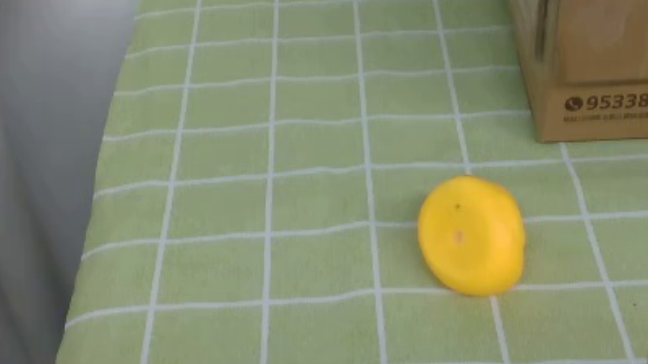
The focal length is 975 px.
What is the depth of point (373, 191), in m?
0.426
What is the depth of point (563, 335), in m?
0.361
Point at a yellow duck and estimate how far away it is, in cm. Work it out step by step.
Pixel: (471, 235)
Edge pixels: (471, 176), (471, 295)
Size in the image = 295 - 176 = 119 px
Actual size ~ 4.5 cm
Distance = focal length * actual size / size in the image = 975 * 4.5 / 119 = 36.9 cm
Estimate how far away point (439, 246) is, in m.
0.376
